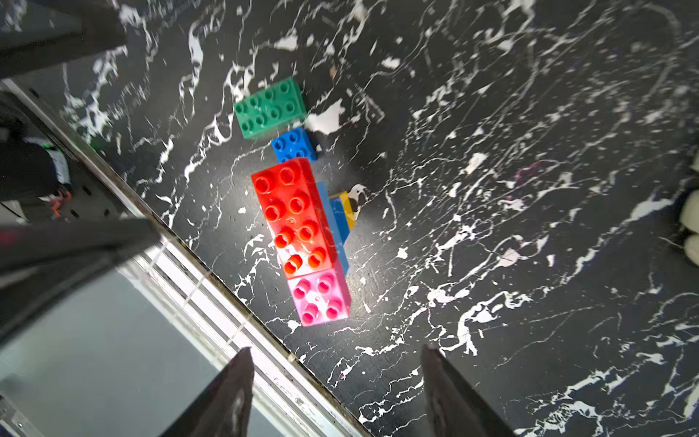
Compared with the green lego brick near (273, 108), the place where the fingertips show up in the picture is lower.
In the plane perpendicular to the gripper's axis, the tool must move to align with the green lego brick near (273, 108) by 6.4 cm left and 7.4 cm up.
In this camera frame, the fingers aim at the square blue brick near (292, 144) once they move up.
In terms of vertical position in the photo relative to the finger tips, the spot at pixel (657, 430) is further down.
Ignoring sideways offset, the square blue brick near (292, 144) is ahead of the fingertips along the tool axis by 17.7 cm.
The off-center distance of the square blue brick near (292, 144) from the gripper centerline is 4.7 cm left.
